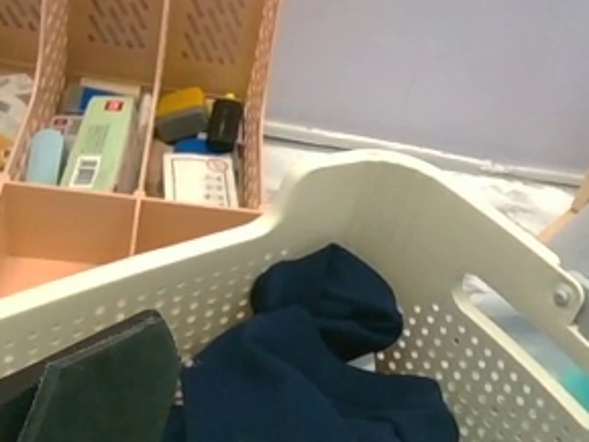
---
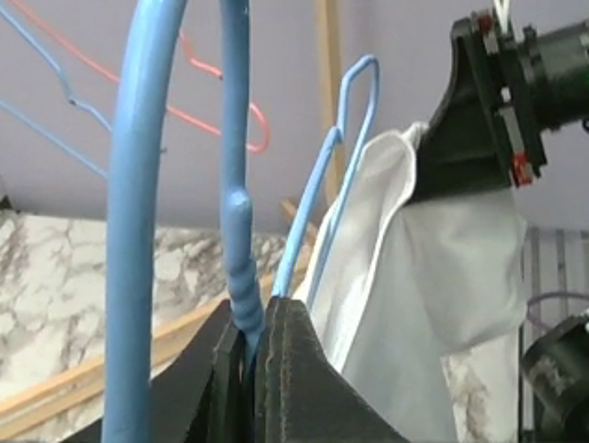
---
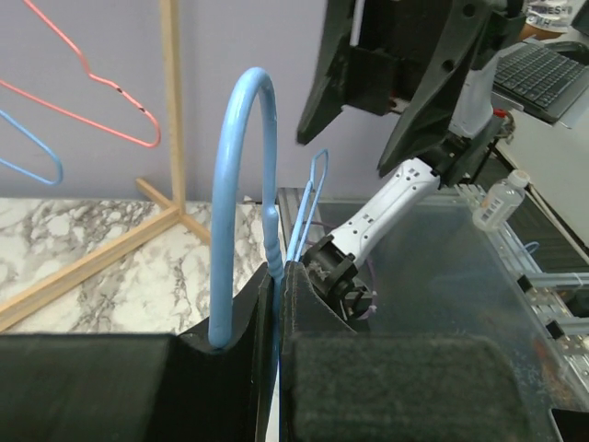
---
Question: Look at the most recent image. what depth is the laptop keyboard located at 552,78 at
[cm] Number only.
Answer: 64.0

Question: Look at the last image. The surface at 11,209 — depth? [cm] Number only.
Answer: 68.8

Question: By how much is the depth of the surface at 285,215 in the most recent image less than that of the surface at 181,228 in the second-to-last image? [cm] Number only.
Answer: 18.0

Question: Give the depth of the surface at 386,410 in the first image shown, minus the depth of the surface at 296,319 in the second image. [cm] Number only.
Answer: 28.6

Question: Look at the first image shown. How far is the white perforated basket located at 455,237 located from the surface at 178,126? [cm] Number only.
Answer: 35.7

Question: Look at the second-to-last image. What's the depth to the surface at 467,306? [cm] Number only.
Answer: 48.0

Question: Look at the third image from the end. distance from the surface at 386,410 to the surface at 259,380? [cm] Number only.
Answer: 7.4

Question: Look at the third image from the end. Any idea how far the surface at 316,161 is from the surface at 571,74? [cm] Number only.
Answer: 46.8

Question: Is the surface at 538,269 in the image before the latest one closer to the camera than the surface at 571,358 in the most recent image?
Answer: No

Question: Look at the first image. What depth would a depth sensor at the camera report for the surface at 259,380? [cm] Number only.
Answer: 38.4

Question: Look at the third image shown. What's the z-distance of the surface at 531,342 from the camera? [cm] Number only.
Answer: 69.4

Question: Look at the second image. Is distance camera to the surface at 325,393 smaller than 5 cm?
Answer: No

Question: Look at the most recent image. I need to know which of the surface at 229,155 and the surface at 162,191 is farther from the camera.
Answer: surface at 162,191

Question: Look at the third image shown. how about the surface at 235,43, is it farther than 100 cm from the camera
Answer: No

